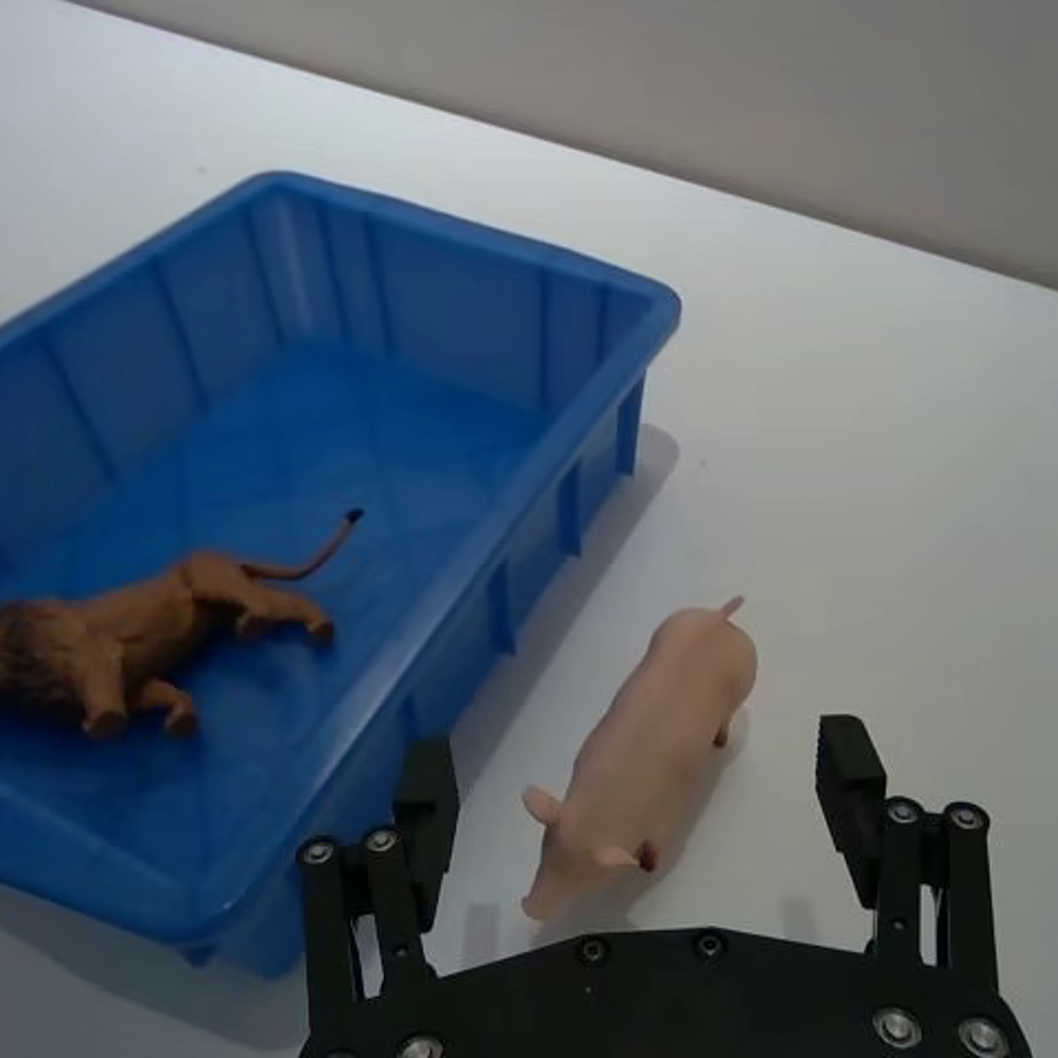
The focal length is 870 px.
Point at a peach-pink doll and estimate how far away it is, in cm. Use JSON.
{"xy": [653, 735], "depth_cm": 21.6}
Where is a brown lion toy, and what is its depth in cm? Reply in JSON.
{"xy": [93, 631], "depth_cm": 23.6}
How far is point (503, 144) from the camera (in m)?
0.518
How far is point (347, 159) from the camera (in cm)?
49.5
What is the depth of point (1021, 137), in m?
0.423
